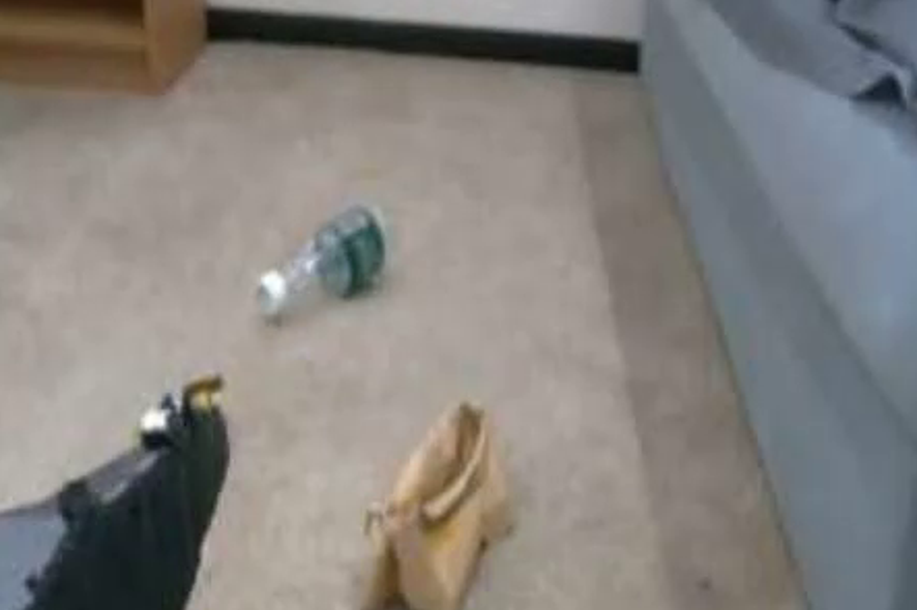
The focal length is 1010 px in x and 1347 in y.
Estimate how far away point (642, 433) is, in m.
0.964
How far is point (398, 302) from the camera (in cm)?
112.7
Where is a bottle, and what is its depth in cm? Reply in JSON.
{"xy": [342, 259], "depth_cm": 110.5}
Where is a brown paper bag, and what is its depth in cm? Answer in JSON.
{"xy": [446, 511], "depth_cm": 76.6}
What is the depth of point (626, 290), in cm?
120.4
